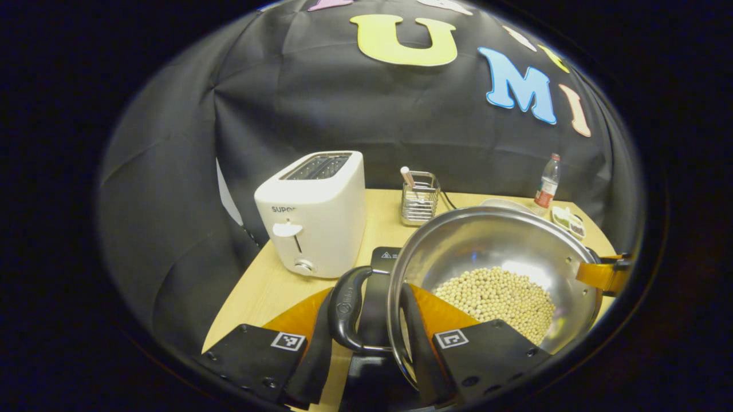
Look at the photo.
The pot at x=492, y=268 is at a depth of 21 cm.
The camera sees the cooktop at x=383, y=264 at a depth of 25 cm.
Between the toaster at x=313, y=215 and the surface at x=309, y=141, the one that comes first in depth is the toaster at x=313, y=215.
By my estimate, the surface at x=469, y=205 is 49 cm from the camera.
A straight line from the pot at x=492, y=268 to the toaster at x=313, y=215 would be 26 cm long.
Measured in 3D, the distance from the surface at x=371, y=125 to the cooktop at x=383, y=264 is 42 cm.
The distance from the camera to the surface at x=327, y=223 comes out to 23 cm.
